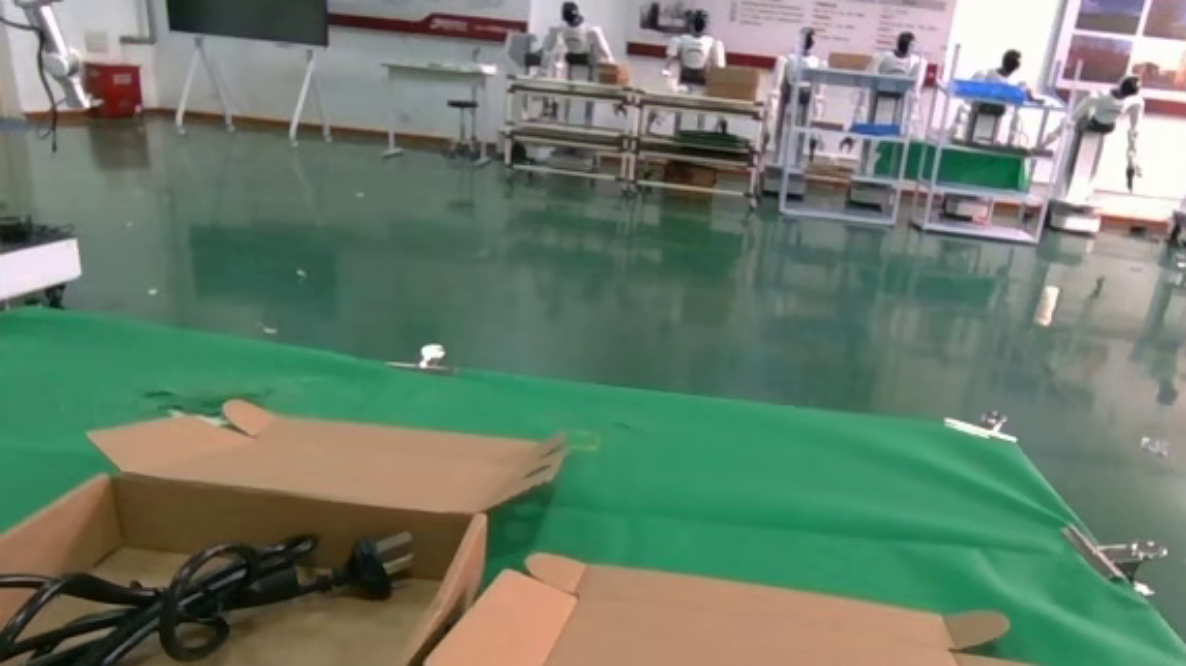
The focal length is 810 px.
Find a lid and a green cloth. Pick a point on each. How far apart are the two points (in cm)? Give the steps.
Lid: pixel (334, 460), depth ≈ 62.6 cm
Green cloth: pixel (853, 505), depth ≈ 68.0 cm
Difference in the image plane ≈ 41.6 cm
Depth difference = 68.0 - 62.6 = 5.4 cm
Distance = √(difference in the image plane² + depth difference²) = √(41.6² + 5.4²) = 41.9 cm
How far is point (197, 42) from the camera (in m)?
6.262
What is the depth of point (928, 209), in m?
6.016
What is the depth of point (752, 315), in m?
3.966
